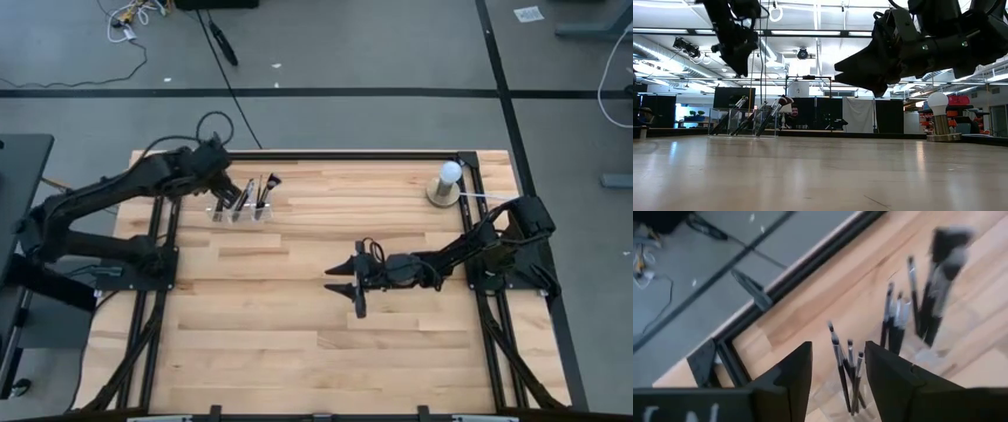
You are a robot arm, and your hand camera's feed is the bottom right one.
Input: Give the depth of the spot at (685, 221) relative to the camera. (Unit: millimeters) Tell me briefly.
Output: Depth: 1793 mm.
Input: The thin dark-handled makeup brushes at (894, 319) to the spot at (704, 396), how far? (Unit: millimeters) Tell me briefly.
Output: My estimate is 184 mm.
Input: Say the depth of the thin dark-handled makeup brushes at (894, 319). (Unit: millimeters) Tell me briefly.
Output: Roughly 192 mm.
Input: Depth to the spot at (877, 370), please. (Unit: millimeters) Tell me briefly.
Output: About 86 mm.
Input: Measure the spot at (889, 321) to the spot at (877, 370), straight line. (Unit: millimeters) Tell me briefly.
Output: I get 119 mm.
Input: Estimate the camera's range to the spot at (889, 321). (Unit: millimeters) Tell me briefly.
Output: Approximately 195 mm.
